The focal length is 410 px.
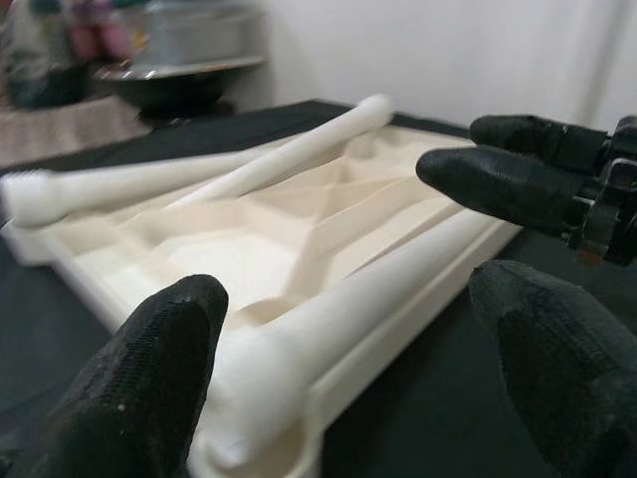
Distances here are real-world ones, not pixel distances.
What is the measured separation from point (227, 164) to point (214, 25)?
2.202 ft

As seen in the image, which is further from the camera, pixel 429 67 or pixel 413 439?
pixel 429 67

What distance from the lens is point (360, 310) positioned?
0.216 metres

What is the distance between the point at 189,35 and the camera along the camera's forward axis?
95.6 cm

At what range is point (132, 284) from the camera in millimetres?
313

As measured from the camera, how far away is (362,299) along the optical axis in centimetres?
22.1

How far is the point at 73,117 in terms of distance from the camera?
1146mm

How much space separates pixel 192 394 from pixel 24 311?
0.335 meters

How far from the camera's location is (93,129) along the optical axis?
1.192 meters

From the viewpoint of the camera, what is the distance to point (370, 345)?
8.53 inches

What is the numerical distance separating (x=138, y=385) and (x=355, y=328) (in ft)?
0.503

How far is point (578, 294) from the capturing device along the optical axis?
7.4 centimetres

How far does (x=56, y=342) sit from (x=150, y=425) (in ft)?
0.964

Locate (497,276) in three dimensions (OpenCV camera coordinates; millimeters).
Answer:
(39, 8, 92)

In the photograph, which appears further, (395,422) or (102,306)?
(102,306)

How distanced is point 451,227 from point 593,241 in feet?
0.476

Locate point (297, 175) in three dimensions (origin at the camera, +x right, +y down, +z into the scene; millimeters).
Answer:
(-30, -79, 484)

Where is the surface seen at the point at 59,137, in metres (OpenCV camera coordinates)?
(-0.743, -0.296, 1.143)

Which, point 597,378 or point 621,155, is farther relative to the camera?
point 621,155

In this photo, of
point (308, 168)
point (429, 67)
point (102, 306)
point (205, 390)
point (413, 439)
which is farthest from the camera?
point (429, 67)

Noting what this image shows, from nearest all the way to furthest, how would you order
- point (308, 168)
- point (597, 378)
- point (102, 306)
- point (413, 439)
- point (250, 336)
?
1. point (597, 378)
2. point (250, 336)
3. point (413, 439)
4. point (102, 306)
5. point (308, 168)

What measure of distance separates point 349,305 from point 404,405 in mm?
74

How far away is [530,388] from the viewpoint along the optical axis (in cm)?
7.5
